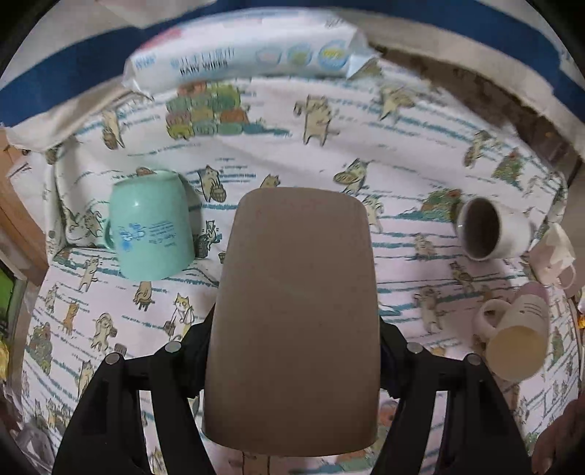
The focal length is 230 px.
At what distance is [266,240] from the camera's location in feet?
0.30

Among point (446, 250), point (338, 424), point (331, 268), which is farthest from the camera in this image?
point (446, 250)

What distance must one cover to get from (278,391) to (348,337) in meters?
0.03

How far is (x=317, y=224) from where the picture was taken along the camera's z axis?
96 millimetres

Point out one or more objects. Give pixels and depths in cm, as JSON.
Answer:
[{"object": "brown cup", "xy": [292, 322], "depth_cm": 7.6}, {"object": "mint green cup", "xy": [150, 227], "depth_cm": 16.6}]

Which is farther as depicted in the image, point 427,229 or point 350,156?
point 427,229

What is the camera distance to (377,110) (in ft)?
0.54

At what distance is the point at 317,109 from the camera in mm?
167

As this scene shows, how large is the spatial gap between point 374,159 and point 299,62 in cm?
12.4

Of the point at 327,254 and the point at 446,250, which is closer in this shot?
the point at 327,254

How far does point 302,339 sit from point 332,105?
0.587 ft

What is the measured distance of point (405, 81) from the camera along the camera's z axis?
0.637 ft

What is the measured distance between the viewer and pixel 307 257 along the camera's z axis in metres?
0.09

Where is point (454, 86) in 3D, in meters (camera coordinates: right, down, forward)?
(0.261, -0.254, 0.219)

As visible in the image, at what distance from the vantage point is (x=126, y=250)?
0.16 m

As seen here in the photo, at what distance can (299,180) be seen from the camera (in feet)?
0.77

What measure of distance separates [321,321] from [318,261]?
24 millimetres

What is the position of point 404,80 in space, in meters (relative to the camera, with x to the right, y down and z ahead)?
(0.139, -0.201, 0.195)
